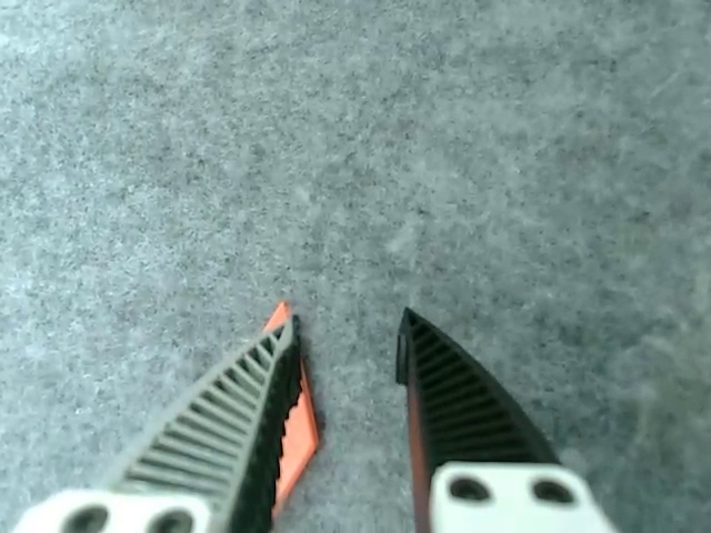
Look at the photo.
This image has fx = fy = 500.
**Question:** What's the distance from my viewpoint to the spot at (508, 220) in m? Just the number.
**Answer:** 0.170

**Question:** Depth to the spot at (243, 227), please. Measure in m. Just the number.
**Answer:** 0.181

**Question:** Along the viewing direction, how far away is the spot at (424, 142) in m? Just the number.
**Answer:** 0.178

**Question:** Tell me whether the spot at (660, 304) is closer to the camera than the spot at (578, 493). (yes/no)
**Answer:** no

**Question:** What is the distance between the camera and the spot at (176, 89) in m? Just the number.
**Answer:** 0.192

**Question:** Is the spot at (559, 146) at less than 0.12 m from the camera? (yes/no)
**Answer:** no

